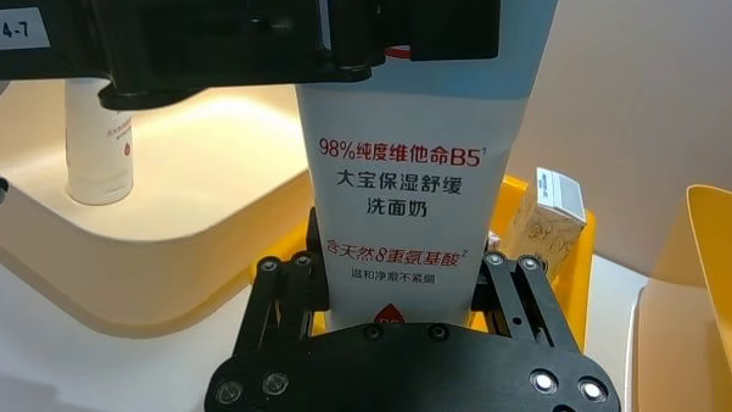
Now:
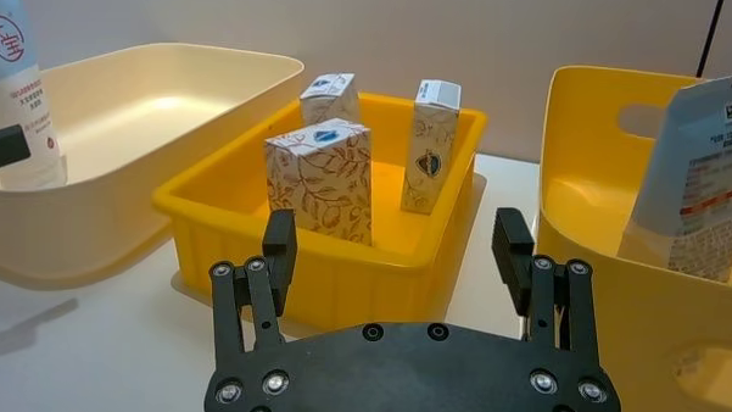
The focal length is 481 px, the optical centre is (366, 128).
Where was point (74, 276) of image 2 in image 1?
[140, 324]
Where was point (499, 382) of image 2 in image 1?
on the gripper
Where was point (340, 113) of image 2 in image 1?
hidden
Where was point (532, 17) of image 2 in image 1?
[664, 117]
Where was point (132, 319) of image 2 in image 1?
[198, 395]
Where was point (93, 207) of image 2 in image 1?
[178, 261]
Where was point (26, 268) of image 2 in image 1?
[92, 306]
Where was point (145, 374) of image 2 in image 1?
out of view
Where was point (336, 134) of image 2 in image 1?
hidden
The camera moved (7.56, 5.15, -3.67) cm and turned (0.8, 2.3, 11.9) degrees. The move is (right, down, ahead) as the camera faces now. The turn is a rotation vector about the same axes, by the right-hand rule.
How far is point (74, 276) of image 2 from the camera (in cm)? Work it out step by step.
Same point in image 1: (140, 324)
Lens distortion: small
Without the rotation = (140, 324) rotated by (-0.8, -2.3, -11.9) degrees = (162, 381)
Shift in y = 381 - 276 = 105 px
Pixels from centre = 381 - 128 = 253 px
Depth = (focal length · move down - pixels from centre · move ahead) / shift = (481 · 5.15 - 253 · (-3.67)) / 105 = (2477.15 - (-928.51)) / 105 = 3405.66 / 105 = 32.4 cm
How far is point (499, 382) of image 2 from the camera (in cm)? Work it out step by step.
Same point in image 1: it moves with the camera, so can't triangulate
Estimated depth ≈ 10.8 cm
